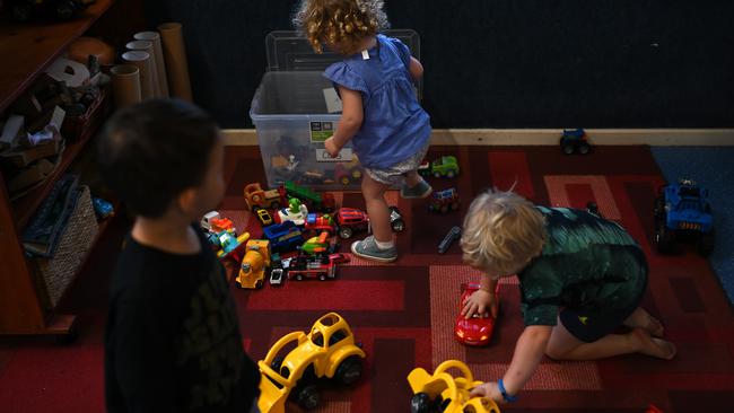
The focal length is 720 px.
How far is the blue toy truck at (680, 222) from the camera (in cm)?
216.6
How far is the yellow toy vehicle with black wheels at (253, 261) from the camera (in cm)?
212.7
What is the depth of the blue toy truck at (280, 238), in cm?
227.3
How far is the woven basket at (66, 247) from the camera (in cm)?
201.2
